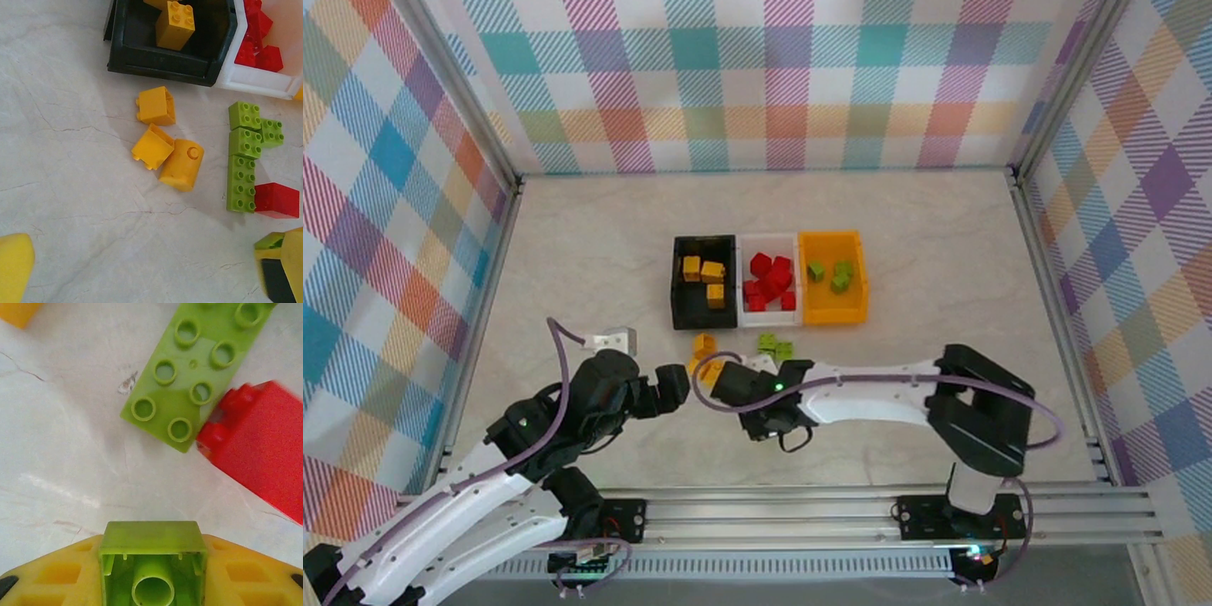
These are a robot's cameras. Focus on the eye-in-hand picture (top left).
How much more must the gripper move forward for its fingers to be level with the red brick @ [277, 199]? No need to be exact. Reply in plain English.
The axial distance from the jaws to the red brick @ [277, 199] is 6in.
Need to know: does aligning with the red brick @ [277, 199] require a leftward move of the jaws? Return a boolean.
False
